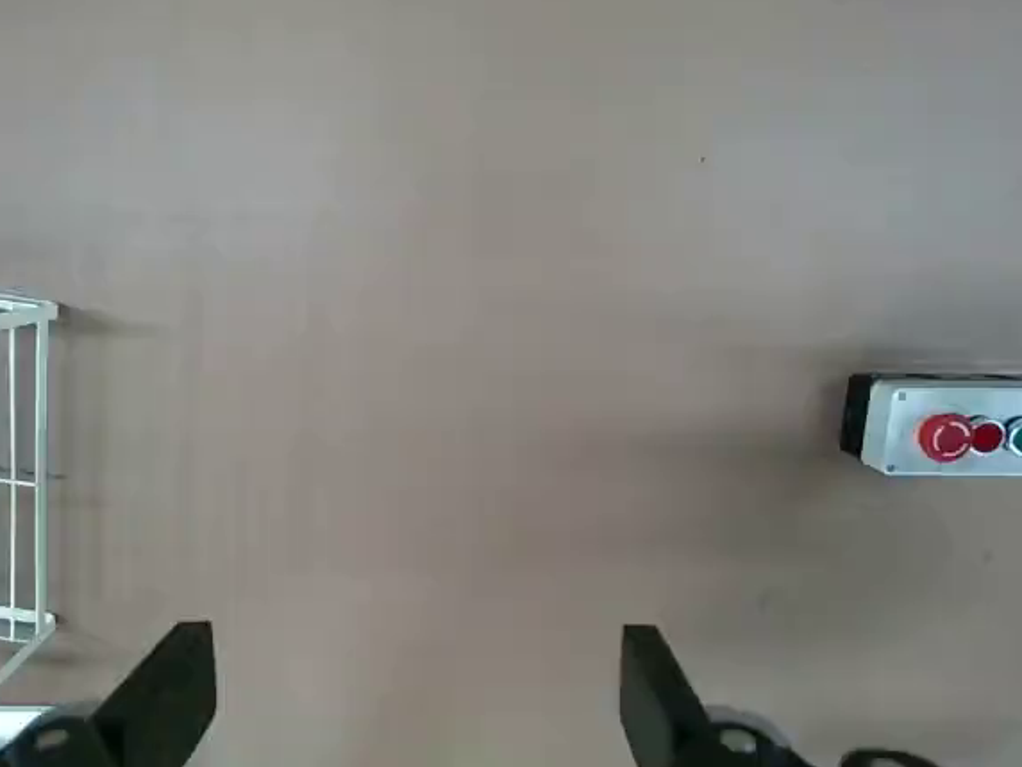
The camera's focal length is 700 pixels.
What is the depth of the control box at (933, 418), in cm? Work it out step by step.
Physical span ≈ 7.8 cm
Edge pixels: (933, 376), (933, 474)
Span in pixels = 474 − 376 = 98 px
Depth = focal length × physical span / span in pixels = 700 × 7.8 / 98 = 55.7 cm
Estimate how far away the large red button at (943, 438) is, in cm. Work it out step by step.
Physical span ≈ 3.7 cm
Edge pixels: (919, 438), (971, 438)
Span in pixels = 971 − 919 = 52 px
Depth = focal length × physical span / span in pixels = 700 × 3.7 / 52 = 49.8 cm
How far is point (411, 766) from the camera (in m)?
0.689
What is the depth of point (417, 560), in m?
0.636
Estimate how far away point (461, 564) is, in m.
0.637
